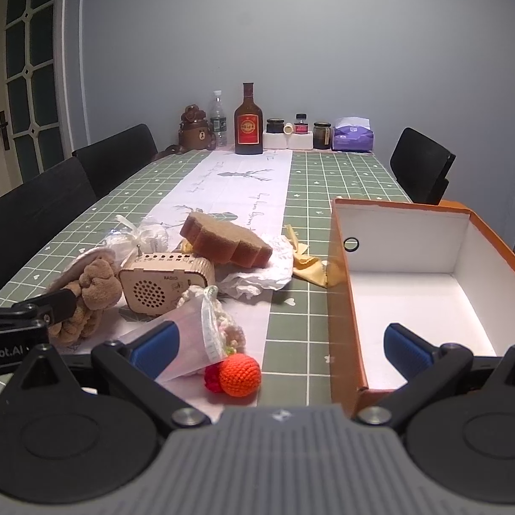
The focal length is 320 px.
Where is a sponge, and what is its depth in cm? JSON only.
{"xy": [223, 241], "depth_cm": 37.0}
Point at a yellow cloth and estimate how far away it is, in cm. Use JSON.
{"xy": [308, 263], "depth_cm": 47.0}
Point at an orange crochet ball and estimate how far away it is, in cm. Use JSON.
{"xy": [239, 374], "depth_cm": 27.0}
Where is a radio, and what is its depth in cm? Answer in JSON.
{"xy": [164, 282], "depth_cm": 35.3}
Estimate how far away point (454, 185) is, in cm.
125.5
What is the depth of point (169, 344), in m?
0.11
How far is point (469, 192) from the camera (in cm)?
126.6
